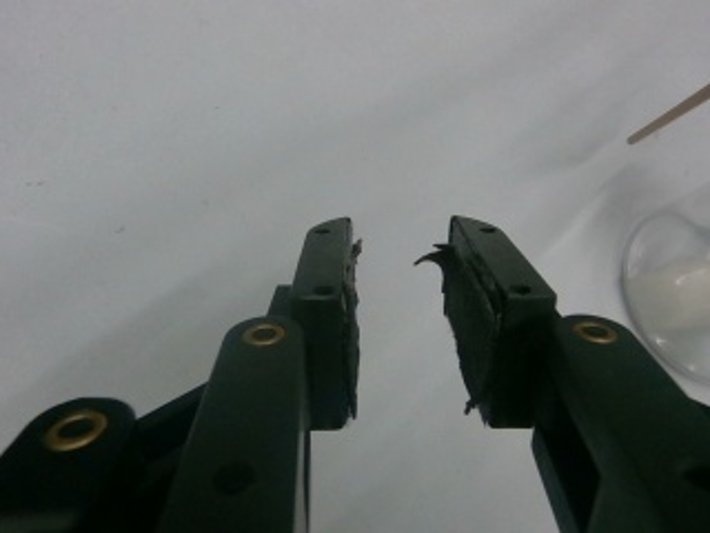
the point at (x=254, y=165) depth (from camera) (meters): 0.182
measured distance the point at (x=389, y=243) to the point at (x=254, y=165) (meters): 0.059
measured depth of the point at (x=74, y=158) (meters): 0.170
the point at (x=542, y=76)–the point at (x=444, y=220) distance (meters): 0.096
straight-line distance the point at (x=74, y=158) to the point at (x=620, y=434) (meters): 0.182
the point at (x=389, y=243) depth from viewpoint (meters): 0.183
closest to lens, the point at (x=542, y=76) or the point at (x=444, y=220): point at (x=444, y=220)
the point at (x=620, y=434) depth from viewpoint (meters): 0.055
